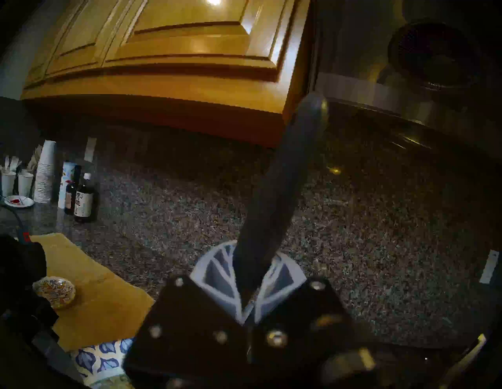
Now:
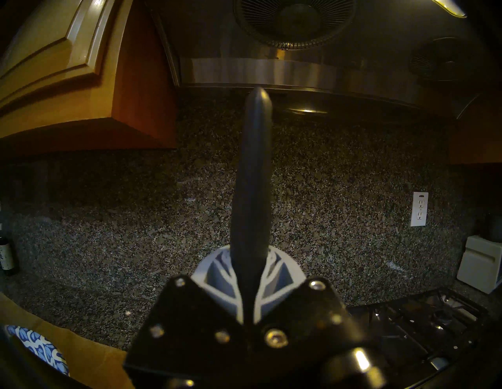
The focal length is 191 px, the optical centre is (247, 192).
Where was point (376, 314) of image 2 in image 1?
[426, 358]
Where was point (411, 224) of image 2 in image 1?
[480, 281]
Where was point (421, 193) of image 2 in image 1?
[495, 252]
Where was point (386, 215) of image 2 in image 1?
[466, 267]
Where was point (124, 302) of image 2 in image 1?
hidden
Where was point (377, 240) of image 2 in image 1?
[451, 289]
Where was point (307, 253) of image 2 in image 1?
[388, 285]
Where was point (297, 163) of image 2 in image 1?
[404, 195]
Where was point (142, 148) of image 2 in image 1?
[260, 145]
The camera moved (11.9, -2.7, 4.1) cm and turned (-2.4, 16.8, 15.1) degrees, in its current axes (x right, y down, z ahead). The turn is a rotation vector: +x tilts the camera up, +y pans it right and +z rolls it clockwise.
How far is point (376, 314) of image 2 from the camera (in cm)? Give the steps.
Match in image 1: (426, 358)
Lens distortion: too large to triangulate
Depth ≈ 47.0 cm
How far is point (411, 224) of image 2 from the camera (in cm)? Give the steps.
Match in image 1: (480, 281)
Lens distortion: too large to triangulate
Depth ≈ 54.6 cm
